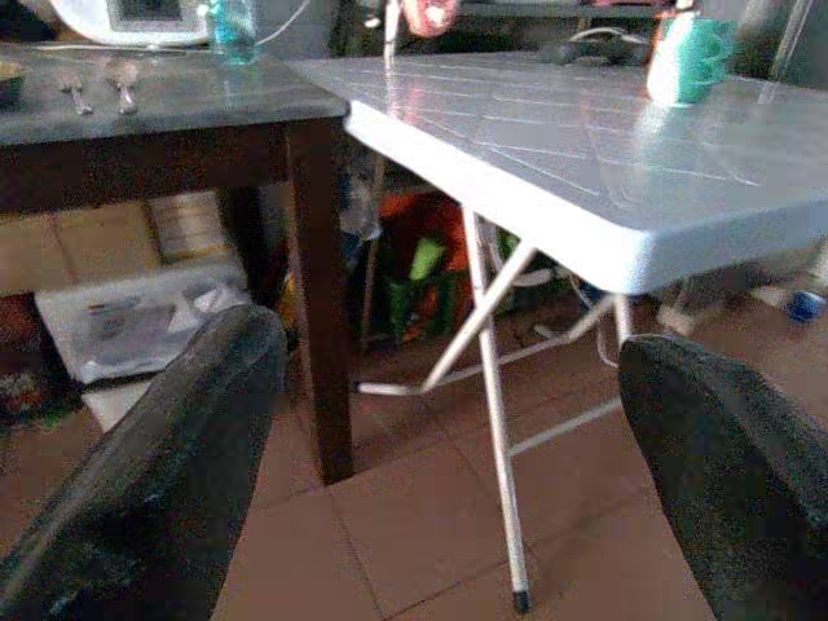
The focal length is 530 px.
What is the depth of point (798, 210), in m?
0.389
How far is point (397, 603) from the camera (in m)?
0.854
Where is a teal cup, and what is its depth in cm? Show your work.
Pixel: (688, 58)
Opposite edges: (653, 52), (726, 73)
Size in the image = √((726 - 653)² + (73 - 52)²) = 76 px
True size ≈ 9.2 cm
Depth = focal length × true size / size in the image = 530 × 9.2 / 76 = 64.2 cm
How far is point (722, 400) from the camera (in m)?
0.074
